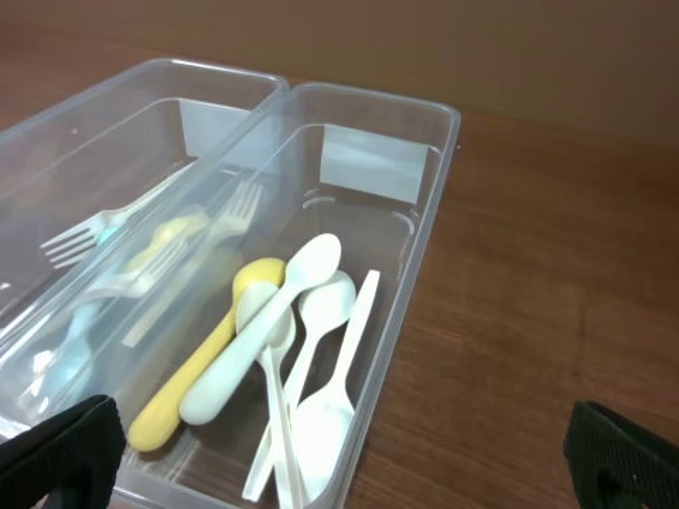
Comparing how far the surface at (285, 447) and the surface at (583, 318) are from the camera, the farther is the surface at (583, 318).
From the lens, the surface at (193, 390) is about two hundred fifty millimetres away.
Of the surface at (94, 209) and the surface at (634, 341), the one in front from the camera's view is the surface at (634, 341).
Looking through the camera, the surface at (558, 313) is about three hundred twenty-seven millimetres away.
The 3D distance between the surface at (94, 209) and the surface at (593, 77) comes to five hundred thirty-one millimetres.
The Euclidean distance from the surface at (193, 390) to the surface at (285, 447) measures fifty-nine millimetres.
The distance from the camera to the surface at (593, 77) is five hundred eight millimetres.
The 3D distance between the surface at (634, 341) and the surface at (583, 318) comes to thirty-four millimetres.
